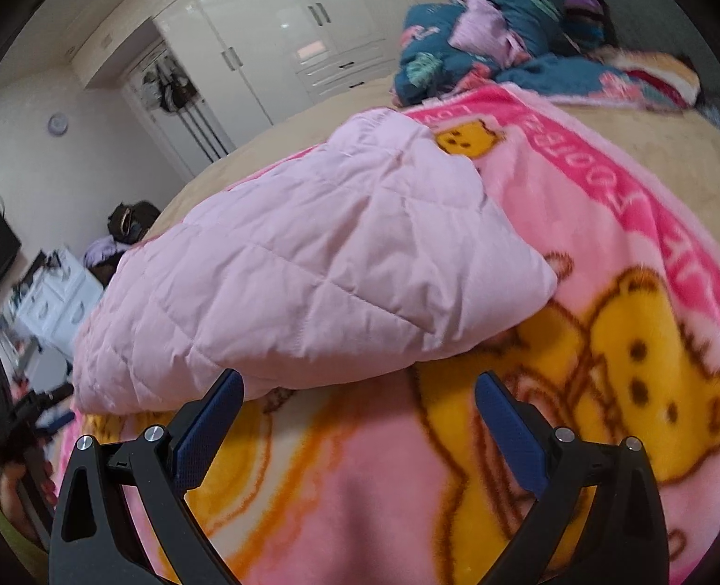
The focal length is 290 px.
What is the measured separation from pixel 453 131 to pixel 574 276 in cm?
31.5

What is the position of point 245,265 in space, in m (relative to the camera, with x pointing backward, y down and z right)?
(-0.168, -0.017, -0.071)

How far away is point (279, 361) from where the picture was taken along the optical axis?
144mm

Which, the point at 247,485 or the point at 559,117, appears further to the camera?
the point at 559,117

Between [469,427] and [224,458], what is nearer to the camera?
[469,427]

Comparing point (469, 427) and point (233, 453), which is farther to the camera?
point (233, 453)

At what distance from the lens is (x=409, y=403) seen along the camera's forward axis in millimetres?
163

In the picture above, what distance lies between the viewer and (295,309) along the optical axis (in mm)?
147

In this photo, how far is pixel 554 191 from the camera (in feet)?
0.712

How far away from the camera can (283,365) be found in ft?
0.477

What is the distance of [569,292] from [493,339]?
0.062 meters

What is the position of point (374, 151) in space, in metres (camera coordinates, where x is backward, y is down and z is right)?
(-0.223, -0.119, 0.013)

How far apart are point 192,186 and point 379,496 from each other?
4.815 ft

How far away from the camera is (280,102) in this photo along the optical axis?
196.4 cm

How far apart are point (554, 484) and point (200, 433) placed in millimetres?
100

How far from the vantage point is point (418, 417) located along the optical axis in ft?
0.506

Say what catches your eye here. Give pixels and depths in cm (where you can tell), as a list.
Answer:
- beige cover [287, 131]
- wall [57, 163]
- blanket [361, 490]: 13.5 cm
- wardrobe [250, 37]

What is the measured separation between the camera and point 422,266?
142mm
